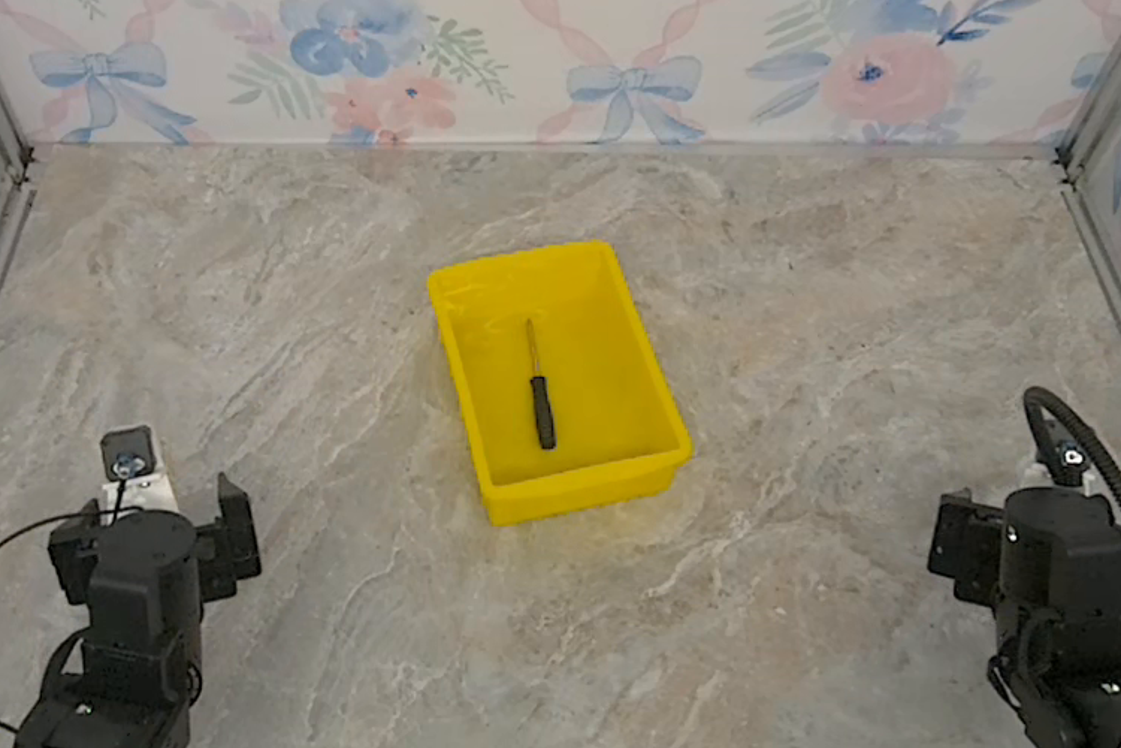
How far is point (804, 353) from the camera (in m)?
1.065
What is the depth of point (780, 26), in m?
1.142
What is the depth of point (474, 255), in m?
1.134
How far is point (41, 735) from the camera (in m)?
0.614
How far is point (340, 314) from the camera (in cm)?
109.1
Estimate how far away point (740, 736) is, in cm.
84.7
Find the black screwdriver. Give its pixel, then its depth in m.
(540, 382), 1.029 m
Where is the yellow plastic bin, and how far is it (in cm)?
(622, 431), 98.8 cm
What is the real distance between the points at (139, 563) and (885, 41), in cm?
88.9
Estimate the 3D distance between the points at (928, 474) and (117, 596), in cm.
69.5
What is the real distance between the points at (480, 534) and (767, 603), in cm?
24.2
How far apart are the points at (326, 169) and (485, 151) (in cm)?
17.4
